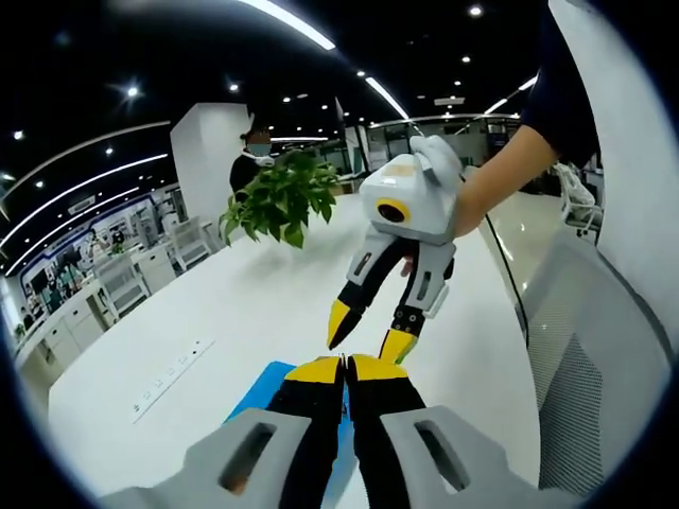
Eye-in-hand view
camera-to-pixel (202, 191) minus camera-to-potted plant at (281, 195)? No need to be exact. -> 214 centimeters
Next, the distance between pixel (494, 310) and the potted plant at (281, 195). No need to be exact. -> 56 centimeters
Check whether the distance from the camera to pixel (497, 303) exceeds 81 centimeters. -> no
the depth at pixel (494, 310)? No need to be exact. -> 33 centimeters
